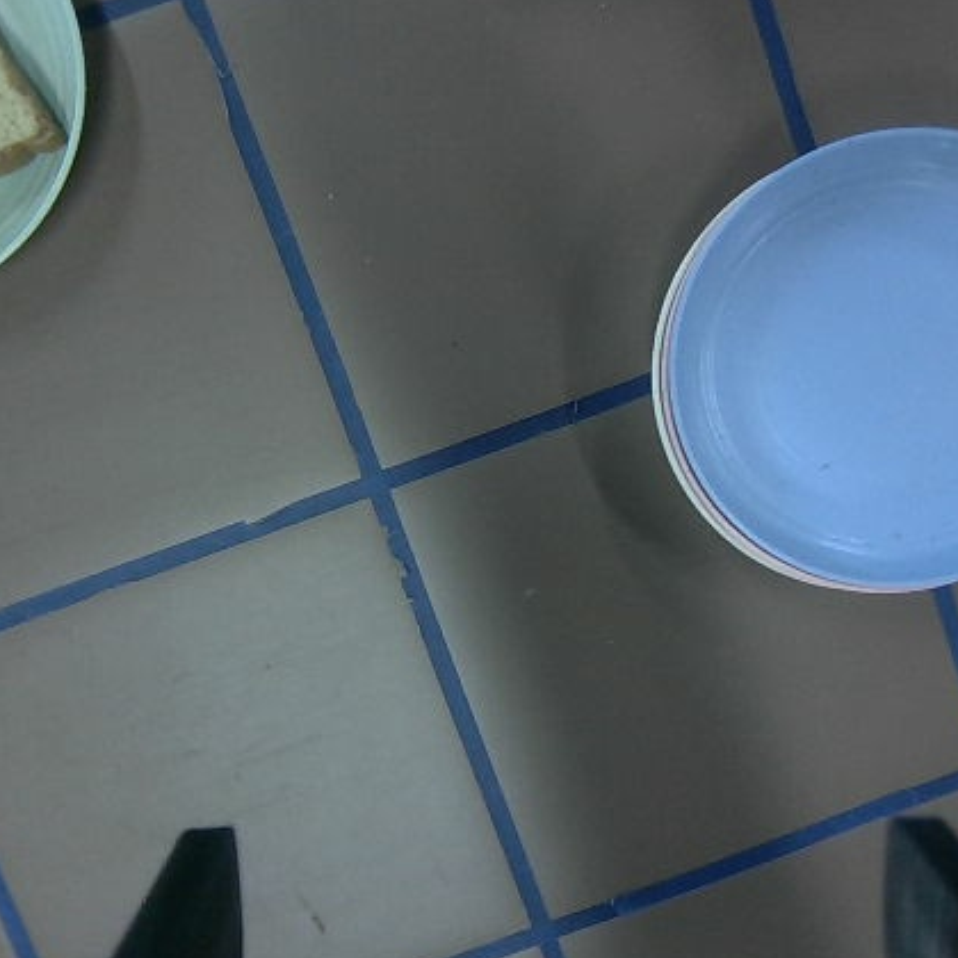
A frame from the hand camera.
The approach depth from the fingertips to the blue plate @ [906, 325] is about thirty-four centimetres.
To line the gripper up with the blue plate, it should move nineteen centimetres right and nine centimetres up.
